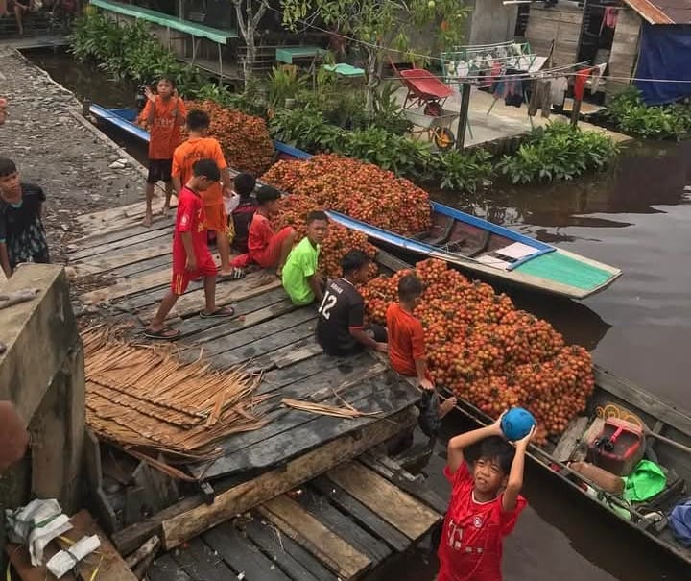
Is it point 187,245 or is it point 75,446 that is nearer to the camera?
point 75,446

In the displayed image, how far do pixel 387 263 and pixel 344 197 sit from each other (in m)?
1.95

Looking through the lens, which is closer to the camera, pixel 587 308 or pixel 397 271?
pixel 397 271

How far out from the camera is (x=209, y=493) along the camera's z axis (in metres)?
4.54

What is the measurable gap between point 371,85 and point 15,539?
11.9 m

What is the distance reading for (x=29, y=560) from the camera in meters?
3.62

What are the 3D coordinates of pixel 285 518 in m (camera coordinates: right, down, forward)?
(-0.42, 1.58, 4.84)

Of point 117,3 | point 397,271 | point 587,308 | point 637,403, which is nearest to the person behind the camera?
point 637,403

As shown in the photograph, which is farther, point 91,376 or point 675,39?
point 675,39

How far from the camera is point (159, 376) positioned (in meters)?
5.41

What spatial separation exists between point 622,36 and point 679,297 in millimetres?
10644

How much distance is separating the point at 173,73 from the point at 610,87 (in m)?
11.6

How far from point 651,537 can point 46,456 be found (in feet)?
14.5

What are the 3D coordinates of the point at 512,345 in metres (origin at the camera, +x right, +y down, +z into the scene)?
(1.64, 0.54, 6.82)

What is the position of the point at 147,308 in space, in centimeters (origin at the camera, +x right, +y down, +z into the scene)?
(-193, 18, 680)

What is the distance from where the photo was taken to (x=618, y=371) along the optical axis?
28.6 ft

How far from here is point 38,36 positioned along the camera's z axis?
22.7m

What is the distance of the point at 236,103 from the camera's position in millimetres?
14883

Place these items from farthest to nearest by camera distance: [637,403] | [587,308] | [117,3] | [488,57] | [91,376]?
[117,3] > [488,57] > [587,308] > [637,403] > [91,376]

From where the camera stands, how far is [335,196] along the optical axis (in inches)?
393

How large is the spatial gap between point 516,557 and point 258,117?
9800 mm

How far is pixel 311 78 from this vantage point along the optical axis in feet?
54.4

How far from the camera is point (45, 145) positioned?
12117 millimetres
